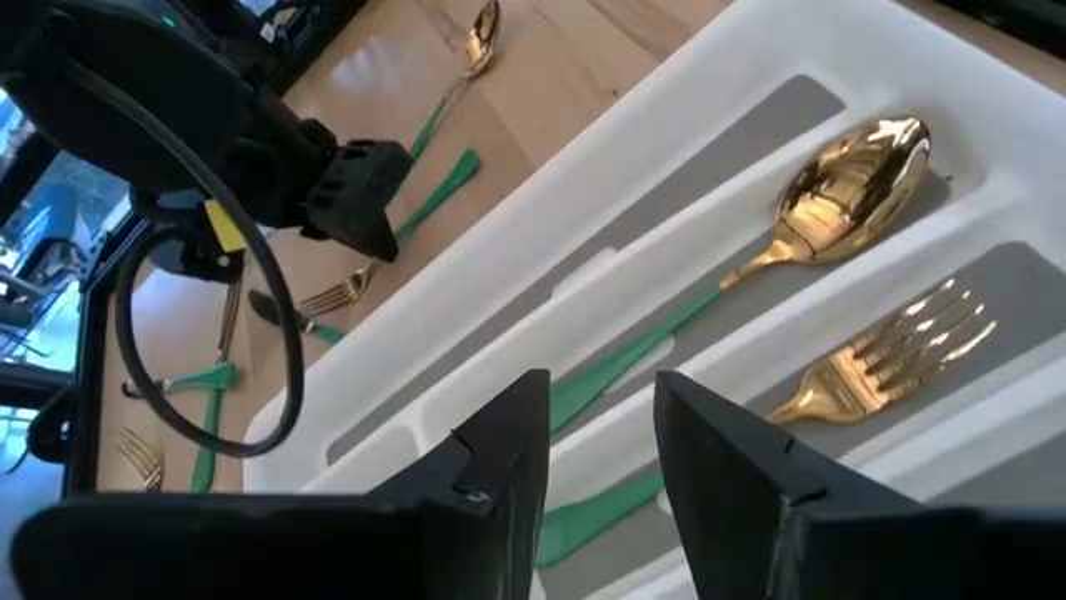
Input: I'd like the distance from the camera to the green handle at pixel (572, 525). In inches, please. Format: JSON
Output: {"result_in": 9.3}
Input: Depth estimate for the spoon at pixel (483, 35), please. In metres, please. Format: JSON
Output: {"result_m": 0.407}
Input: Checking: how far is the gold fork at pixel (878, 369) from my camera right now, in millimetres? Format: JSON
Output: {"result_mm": 192}
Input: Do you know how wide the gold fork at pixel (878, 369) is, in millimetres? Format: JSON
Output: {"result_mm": 26}
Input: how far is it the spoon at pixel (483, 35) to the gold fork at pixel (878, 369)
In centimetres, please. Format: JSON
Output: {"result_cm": 35.3}
